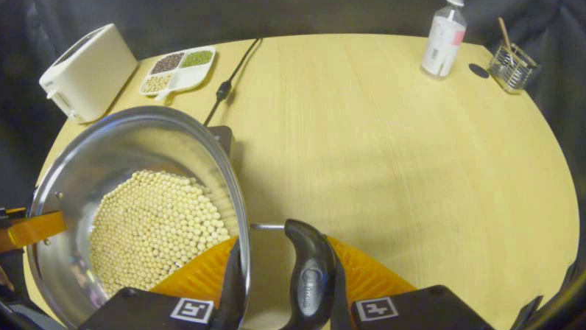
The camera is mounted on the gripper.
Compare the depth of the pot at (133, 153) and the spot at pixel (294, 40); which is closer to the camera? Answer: The pot at (133, 153), I think.
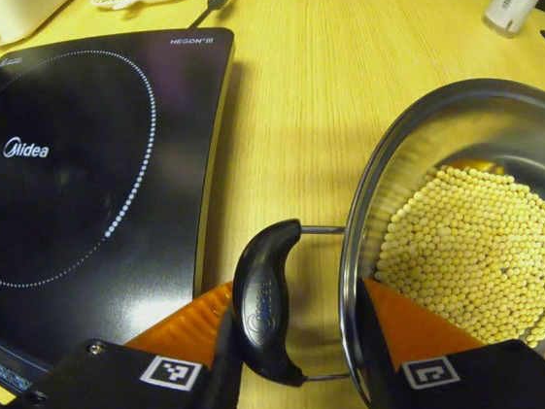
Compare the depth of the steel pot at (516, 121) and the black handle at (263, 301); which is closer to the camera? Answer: The black handle, I think.
